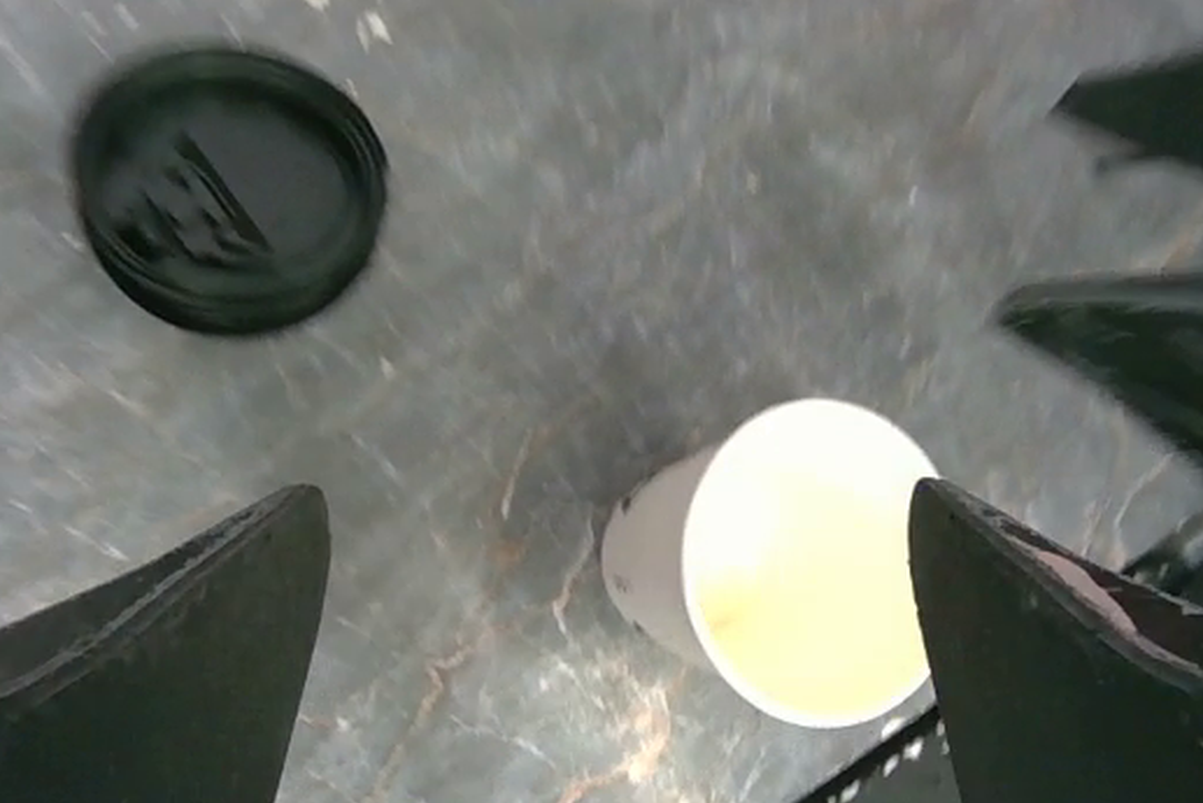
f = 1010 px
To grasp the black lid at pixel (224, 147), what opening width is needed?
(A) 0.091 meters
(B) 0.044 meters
A
